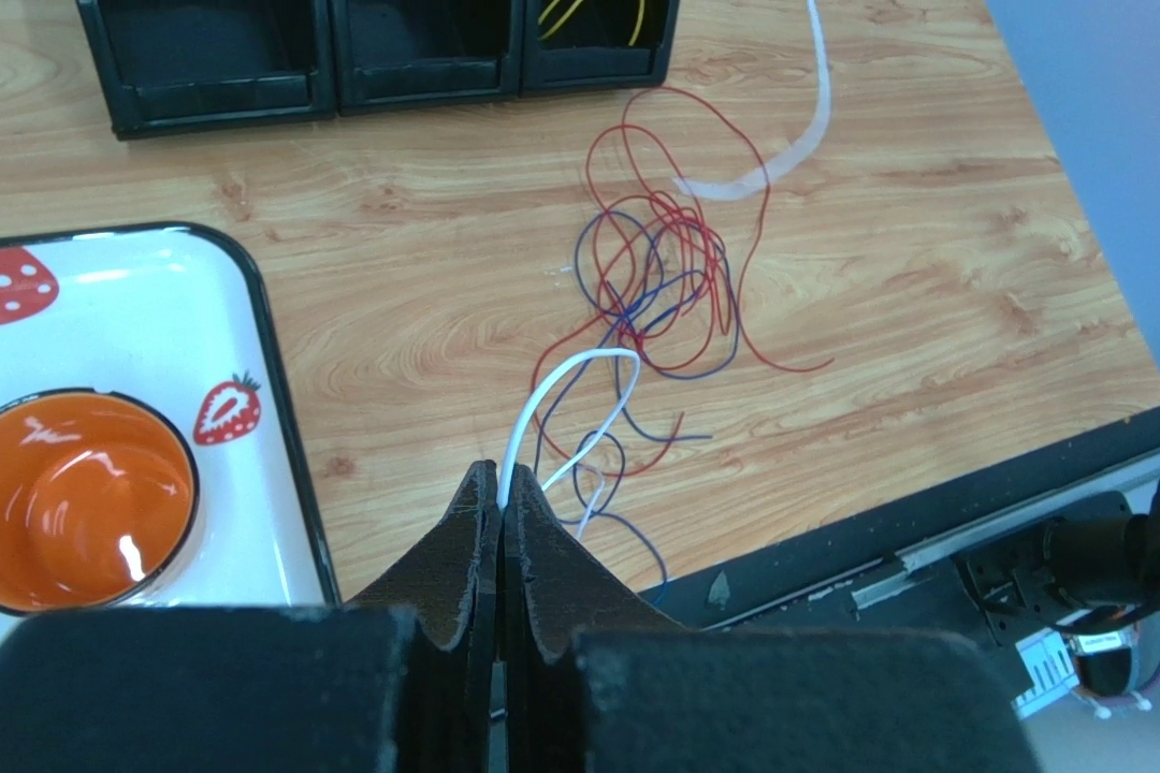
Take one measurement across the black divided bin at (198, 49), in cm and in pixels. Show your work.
Actual size ~ 11.8 cm
Opposite edges: (98, 69), (331, 47)
Apparent size = sqrt((331 - 98)**2 + (69 - 47)**2) = 234 px
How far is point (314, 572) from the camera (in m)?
0.355
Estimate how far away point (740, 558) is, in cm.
46.3
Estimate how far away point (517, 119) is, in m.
0.487
